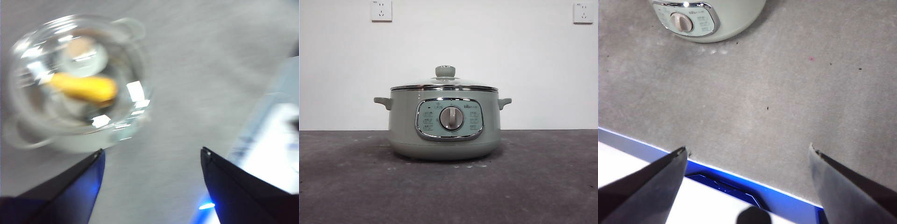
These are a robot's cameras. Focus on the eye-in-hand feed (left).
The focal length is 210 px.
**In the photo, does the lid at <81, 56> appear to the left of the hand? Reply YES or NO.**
YES.

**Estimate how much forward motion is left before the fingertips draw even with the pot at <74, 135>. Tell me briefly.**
190mm ahead.

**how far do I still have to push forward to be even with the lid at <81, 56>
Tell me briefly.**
227mm from the fingertips.

